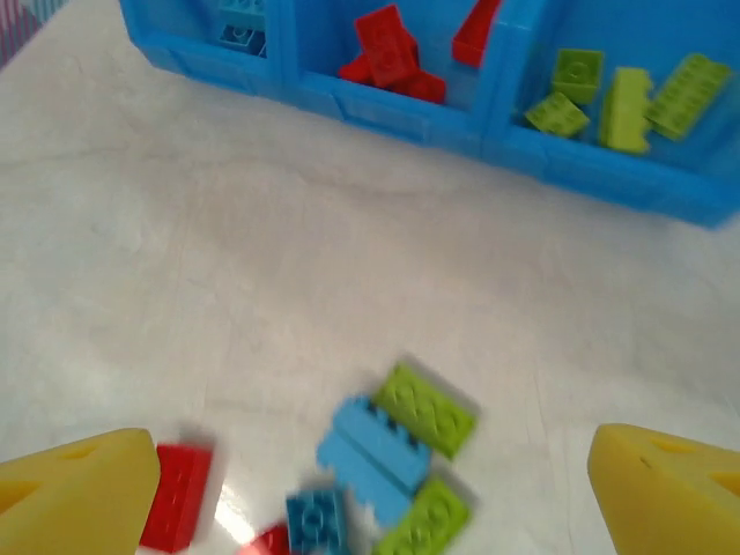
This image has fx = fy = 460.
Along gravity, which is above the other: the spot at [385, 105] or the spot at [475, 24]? the spot at [385, 105]
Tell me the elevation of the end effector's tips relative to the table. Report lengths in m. 0.220 m
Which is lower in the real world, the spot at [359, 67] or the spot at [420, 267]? the spot at [420, 267]
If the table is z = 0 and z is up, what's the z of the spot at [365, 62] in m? 0.038 m
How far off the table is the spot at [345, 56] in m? 0.018 m
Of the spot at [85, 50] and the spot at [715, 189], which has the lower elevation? the spot at [85, 50]
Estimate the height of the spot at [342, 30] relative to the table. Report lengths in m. 0.039 m
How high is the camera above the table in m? 0.317 m
